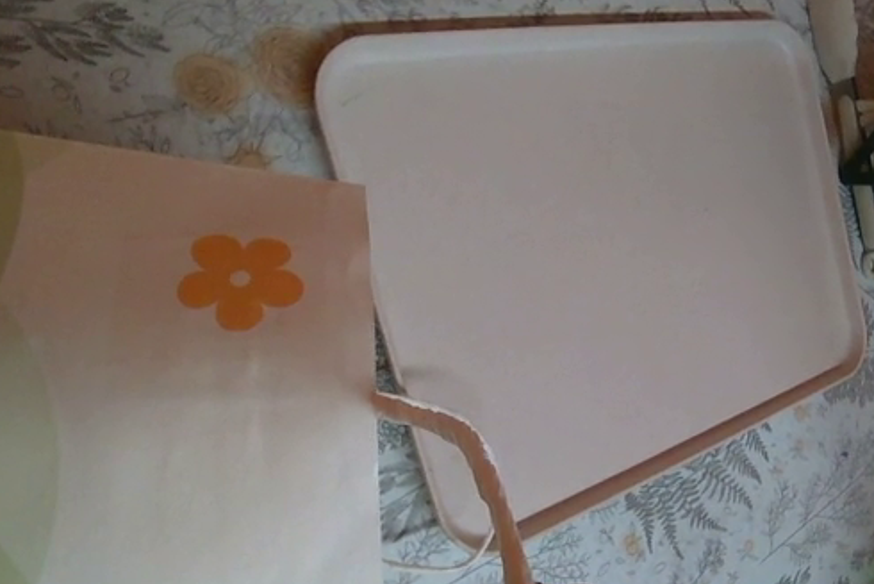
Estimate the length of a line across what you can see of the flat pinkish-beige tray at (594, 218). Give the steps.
Actual size: about 27.2 cm
Opposite edges: (547, 27), (676, 462)
Size in pixels = sqrt((676 - 547)^2 + (462 - 27)^2) = 454 px
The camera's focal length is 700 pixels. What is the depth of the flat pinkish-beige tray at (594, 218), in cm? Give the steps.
Distance = focal length * actual size / size in pixels = 700 * 27.2 / 454 = 41.9 cm
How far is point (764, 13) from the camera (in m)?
0.508
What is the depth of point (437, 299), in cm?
36.3
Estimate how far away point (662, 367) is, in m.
0.444
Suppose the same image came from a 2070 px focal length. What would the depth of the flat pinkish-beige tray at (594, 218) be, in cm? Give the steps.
Distance = focal length * actual size / size in pixels = 2070 * 27.2 / 454 = 124.0 cm
